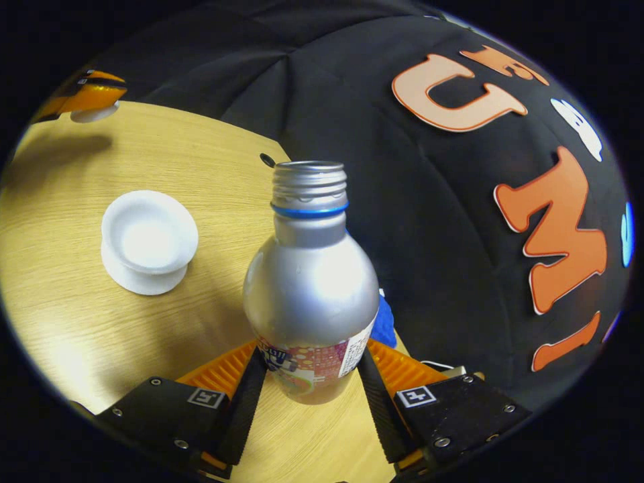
- If I'm looking through this camera, how far away is the point at (449,272)? Reply in plain English.
- Looks like 41.5 centimeters.
- If I'm looking through this camera, how far away is the point at (318,225)? Reply in plain English.
- Looks like 7.7 centimeters.
- If I'm looking through this camera, how far away is the point at (412,137)? Reply in plain English.
- Looks like 42.5 centimeters.
- If I'm looking through this camera, how far away is the point at (427,320)? Reply in plain English.
- Looks like 45.5 centimeters.
- If I'm looking through this camera, how far away is the point at (357,257)? Reply in plain English.
- Looks like 8.8 centimeters.
